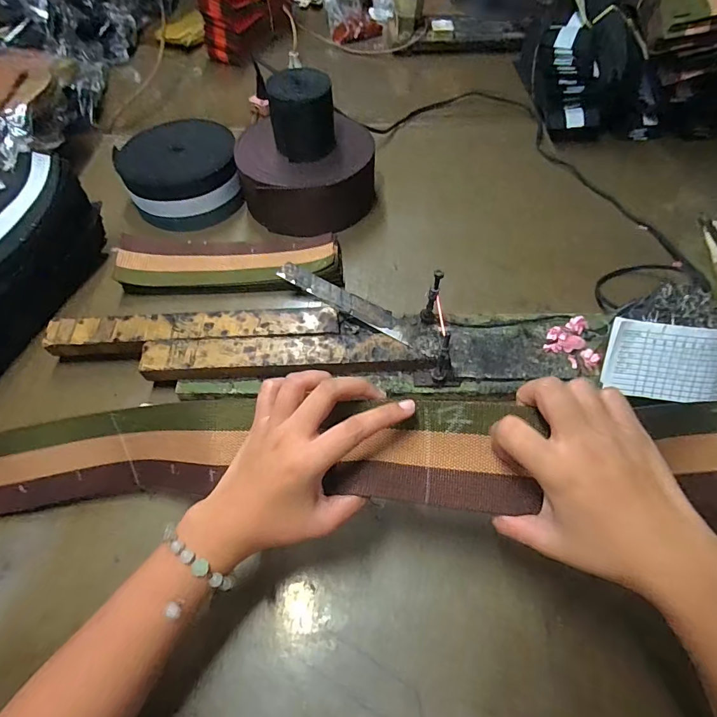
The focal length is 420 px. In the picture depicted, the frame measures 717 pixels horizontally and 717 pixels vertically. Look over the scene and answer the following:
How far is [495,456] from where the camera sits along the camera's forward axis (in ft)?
0.95

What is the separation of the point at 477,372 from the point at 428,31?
89.0cm

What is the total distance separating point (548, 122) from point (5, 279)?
82.2 cm

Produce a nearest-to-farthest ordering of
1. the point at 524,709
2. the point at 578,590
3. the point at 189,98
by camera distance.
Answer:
the point at 524,709, the point at 578,590, the point at 189,98

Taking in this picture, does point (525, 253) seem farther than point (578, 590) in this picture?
Yes

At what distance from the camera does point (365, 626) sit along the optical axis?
35.2 cm

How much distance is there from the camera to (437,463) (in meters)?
0.30

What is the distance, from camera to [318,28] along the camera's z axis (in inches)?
45.60

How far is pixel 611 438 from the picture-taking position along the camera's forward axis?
24.7 cm

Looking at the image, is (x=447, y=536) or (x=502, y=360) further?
(x=502, y=360)

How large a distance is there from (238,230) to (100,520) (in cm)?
40.5

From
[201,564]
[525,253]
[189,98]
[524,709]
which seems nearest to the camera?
[201,564]

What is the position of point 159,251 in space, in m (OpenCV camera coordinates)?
(-0.256, -0.138, 0.544)

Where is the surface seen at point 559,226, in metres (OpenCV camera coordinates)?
(0.287, -0.189, 0.603)

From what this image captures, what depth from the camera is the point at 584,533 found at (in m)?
0.24

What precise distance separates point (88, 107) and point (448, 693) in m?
1.01

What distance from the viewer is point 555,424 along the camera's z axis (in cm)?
25.4

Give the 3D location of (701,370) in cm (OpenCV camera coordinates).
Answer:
(30.9, 1.1, 37.9)

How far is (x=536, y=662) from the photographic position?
336 millimetres

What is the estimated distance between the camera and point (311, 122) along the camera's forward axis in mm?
560

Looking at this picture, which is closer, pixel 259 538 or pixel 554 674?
pixel 259 538

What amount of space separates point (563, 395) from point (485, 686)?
24.6 cm

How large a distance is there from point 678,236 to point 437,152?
1.241 feet
